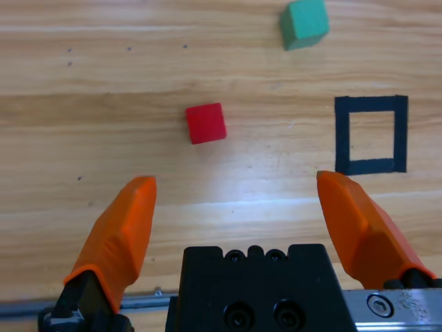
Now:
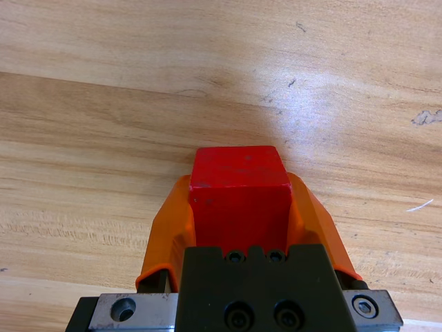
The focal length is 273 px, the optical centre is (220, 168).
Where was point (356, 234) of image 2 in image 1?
[268, 144]
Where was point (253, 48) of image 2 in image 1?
[203, 69]
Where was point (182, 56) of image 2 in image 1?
[178, 75]
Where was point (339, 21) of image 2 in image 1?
[231, 57]
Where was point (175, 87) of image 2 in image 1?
[177, 87]
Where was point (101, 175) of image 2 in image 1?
[146, 131]
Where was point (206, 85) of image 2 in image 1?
[189, 85]
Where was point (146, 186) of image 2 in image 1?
[167, 134]
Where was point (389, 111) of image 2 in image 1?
[260, 85]
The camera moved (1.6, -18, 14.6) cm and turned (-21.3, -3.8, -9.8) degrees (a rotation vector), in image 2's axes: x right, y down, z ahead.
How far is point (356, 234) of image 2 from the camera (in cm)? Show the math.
In image 1: (268, 144)
Lens distortion: small
Corrected for the turn = (268, 144) rotated by (21.3, 3.8, 9.8) degrees = (306, 44)
Parallax in y = 44 - 234 = -190 px
Pixels from centre = 44 - 168 = -124 px
Depth = (focal length * move down - pixels from centre * move ahead) / parallax = (273 * (-18) - (-124) * 14.6) / (-190) = (-4914 - (-1810.4)) / (-190) = -3103.6 / (-190) = 16.3 cm
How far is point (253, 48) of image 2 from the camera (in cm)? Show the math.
In image 1: (203, 69)
Lens distortion: small
Corrected for the turn = (203, 69) rotated by (21.3, 3.8, 9.8) degrees = (251, -71)
Parallax in y = -71 - 48 = -119 px
Pixels from centre = -71 - 168 = -239 px
Depth = (focal length * move down - pixels from centre * move ahead) / parallax = (273 * (-18) - (-239) * 14.6) / (-119) = (-4914 - (-3489.4)) / (-119) = -1424.6 / (-119) = 12.0 cm
